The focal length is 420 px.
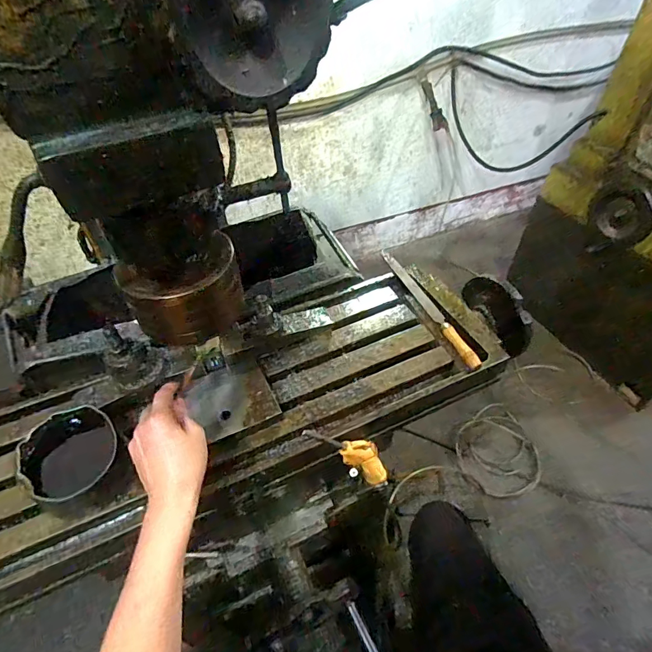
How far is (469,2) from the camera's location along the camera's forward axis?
4.960 feet

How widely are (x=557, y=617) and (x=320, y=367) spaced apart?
1.103 metres

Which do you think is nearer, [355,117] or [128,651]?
[128,651]

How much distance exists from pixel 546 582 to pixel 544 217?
1.274 metres

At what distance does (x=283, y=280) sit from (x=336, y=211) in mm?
1359

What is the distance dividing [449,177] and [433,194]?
10.9cm

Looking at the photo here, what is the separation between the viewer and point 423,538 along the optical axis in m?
0.667

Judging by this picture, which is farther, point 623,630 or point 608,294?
point 608,294

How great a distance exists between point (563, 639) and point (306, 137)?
1794 mm

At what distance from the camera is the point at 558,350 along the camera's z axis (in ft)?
5.443

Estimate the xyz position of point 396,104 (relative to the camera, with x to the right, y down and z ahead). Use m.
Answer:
(0.283, -0.890, 1.689)

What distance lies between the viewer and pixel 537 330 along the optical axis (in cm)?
168.5

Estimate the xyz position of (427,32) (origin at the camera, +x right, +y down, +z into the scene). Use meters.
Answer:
(0.365, -1.055, 1.510)

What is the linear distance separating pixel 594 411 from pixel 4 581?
1758mm

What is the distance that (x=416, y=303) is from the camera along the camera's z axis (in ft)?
2.279

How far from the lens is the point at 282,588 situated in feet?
1.912

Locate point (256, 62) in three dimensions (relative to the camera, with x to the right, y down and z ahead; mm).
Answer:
(-46, -174, 277)

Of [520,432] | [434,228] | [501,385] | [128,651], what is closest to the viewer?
[128,651]

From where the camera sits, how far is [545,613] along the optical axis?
1147 millimetres

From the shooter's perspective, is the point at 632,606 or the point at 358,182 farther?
the point at 358,182

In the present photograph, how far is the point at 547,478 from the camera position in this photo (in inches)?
53.24

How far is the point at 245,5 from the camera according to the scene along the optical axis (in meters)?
0.251

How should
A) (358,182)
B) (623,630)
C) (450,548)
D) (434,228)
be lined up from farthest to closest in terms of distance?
(434,228) → (358,182) → (623,630) → (450,548)
